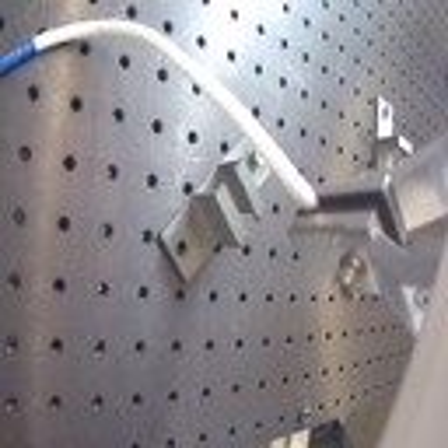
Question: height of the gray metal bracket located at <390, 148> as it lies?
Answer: 0.027 meters

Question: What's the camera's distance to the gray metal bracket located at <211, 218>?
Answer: 0.220 meters

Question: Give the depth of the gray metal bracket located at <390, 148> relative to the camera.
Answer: 0.343 meters

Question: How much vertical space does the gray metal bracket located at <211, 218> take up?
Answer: 0.029 meters

